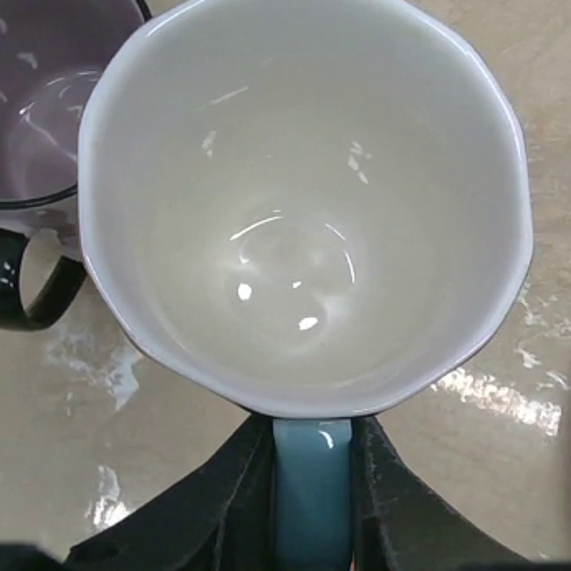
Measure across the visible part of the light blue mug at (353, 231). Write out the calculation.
True size ≈ 7.7 cm
Edge pixels: (153, 358), (519, 128)
Apparent size = √((519 - 153)² + (358 - 128)²) = 432 px
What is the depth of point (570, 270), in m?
0.286
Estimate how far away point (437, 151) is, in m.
0.127
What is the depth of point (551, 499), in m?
0.276
